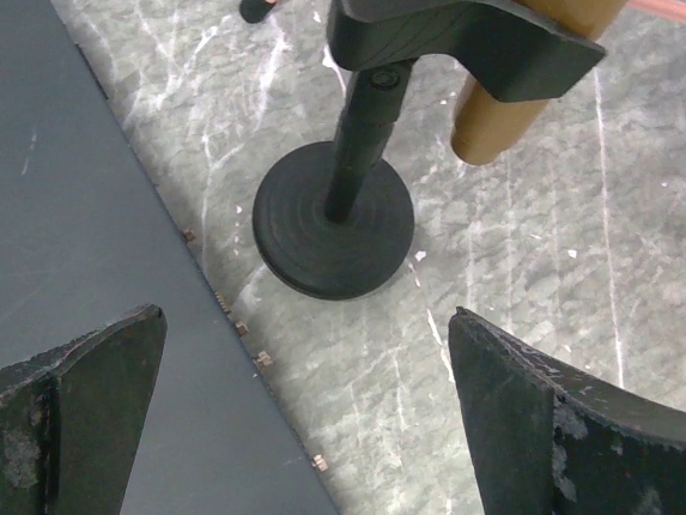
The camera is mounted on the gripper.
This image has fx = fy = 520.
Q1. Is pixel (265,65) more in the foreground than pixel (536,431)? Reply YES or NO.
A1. NO

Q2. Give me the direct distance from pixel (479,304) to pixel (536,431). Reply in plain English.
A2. About 27.4 centimeters apart.

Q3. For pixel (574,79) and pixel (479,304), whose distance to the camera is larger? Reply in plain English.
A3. Pixel (479,304), I'd say.

